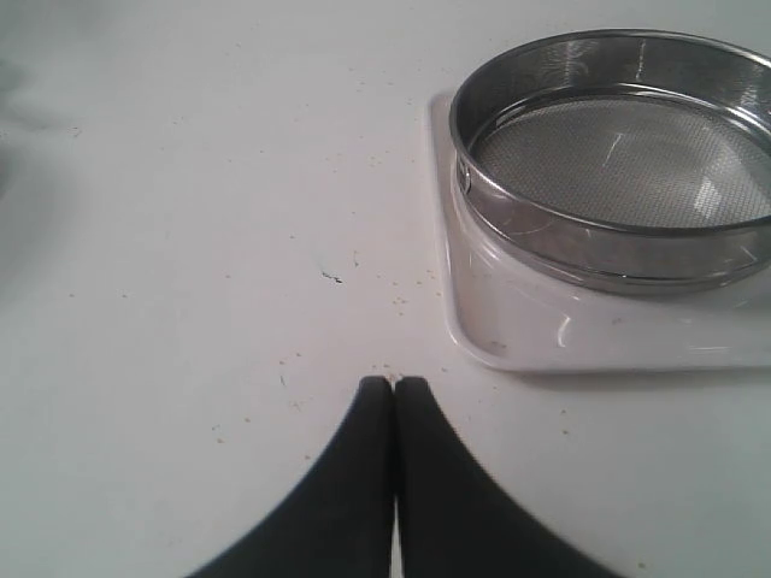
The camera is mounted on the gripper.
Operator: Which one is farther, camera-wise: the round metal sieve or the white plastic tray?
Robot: the round metal sieve
